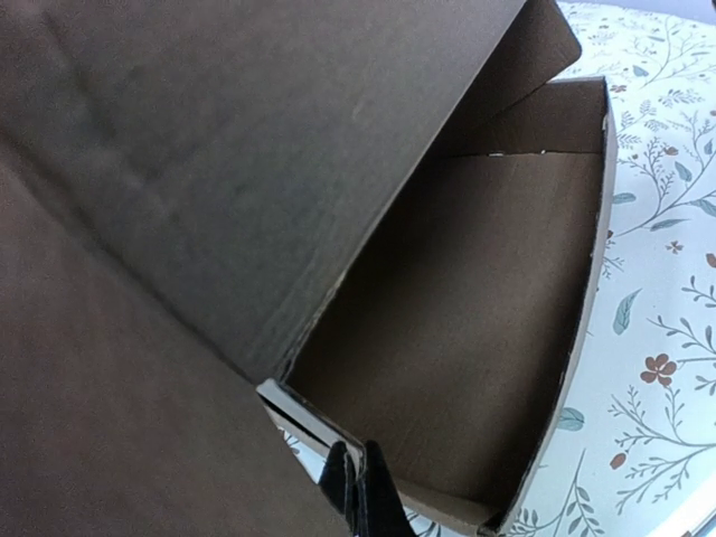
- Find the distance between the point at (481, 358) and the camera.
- 0.192 m.
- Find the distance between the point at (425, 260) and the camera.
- 0.258 m.
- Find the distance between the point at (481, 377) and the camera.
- 0.185 m.
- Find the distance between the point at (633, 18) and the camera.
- 0.370 m.
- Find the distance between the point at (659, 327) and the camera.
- 0.151 m.
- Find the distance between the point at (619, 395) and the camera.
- 0.143 m.
